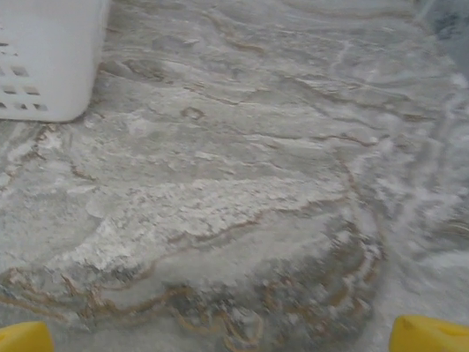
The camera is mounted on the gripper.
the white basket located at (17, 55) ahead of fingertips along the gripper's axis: 0.087m
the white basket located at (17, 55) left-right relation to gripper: left
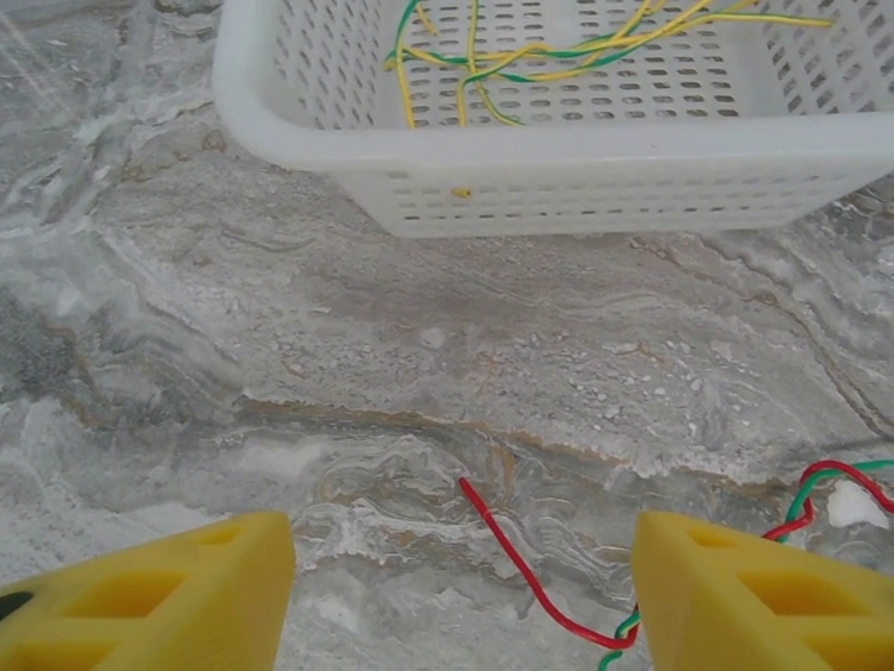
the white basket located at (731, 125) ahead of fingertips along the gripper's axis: 0.091m
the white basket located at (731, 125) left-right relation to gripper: right
